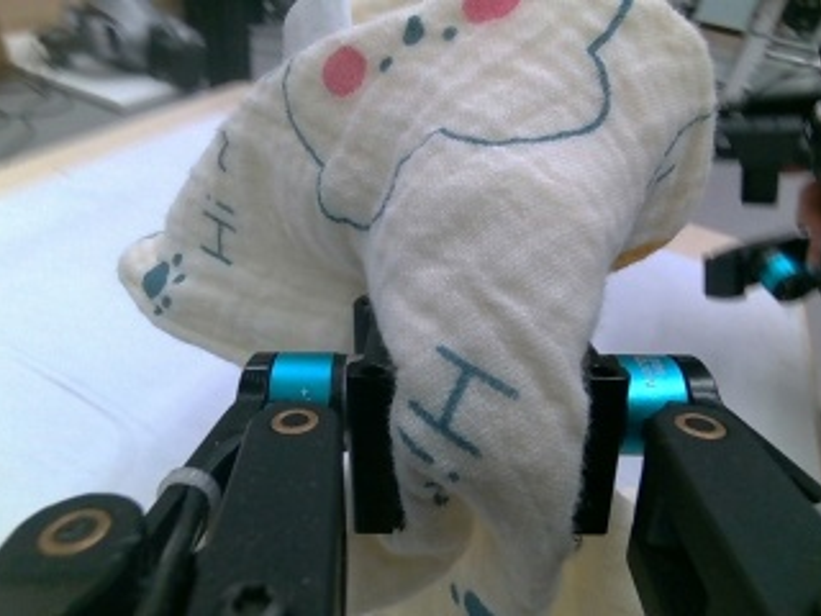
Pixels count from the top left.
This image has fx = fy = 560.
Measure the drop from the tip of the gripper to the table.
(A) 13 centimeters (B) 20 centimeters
A
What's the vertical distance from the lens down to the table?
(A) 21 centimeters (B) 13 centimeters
A
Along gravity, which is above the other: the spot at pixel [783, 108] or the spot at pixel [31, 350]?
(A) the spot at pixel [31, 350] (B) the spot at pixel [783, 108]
B
